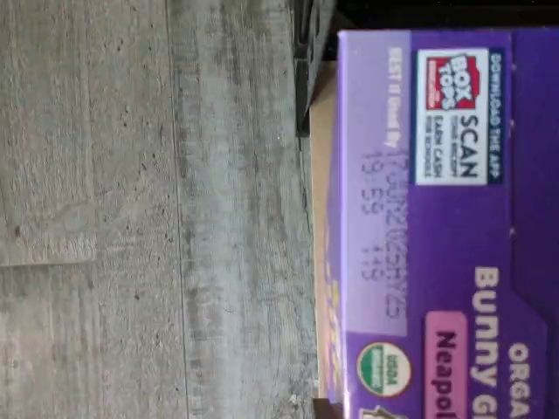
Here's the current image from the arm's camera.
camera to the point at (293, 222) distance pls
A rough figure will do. 37 cm
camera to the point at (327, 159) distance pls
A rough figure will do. 29 cm
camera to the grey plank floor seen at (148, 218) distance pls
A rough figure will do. 37 cm
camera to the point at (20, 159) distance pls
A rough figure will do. 36 cm
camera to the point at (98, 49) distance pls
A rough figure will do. 36 cm
